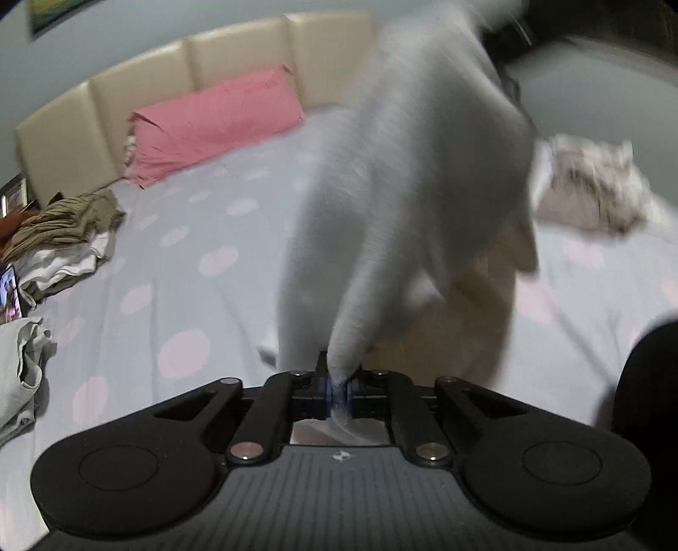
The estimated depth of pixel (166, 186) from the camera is 0.85m.
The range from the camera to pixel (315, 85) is 1.29m.
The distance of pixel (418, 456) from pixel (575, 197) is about 0.55m.
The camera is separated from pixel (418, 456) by 0.06m.
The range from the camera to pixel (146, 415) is 0.06m.
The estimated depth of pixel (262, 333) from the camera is 0.33m.
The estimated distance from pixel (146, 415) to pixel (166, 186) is 0.99m.
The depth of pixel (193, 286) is 0.42m.
